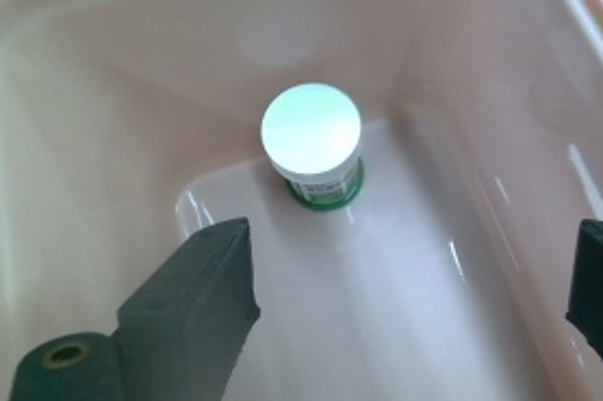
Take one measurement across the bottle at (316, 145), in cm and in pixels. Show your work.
Real size ≈ 3.8 cm
Endpoints: (263, 145), (361, 145)
Size in the image = 361 − 263 = 98 px
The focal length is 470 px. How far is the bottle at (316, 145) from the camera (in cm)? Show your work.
Depth = focal length × real size / size in the image = 470 × 3.8 / 98 = 18.2 cm
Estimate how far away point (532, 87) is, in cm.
16.7
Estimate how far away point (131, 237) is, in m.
0.186
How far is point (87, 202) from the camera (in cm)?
16.1
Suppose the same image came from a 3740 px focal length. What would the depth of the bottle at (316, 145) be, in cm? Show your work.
Depth = focal length × real size / size in the image = 3740 × 3.8 / 98 = 145.0 cm
